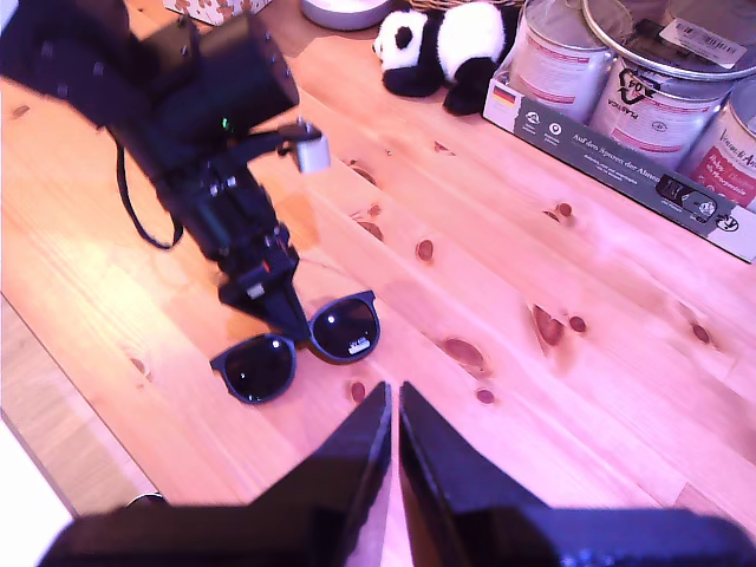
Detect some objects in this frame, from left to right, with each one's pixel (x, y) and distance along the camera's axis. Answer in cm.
- panda plush toy: [462, 47]; 58.2 cm
- white tin can: [558, 62]; 50.0 cm
- round metal lid: [562, 23]; 50.2 cm
- white tin can: [660, 117]; 47.3 cm
- round metal lid: [698, 40]; 48.6 cm
- white tin can: [723, 161]; 46.4 cm
- grey cardboard tray: [728, 226]; 49.2 cm

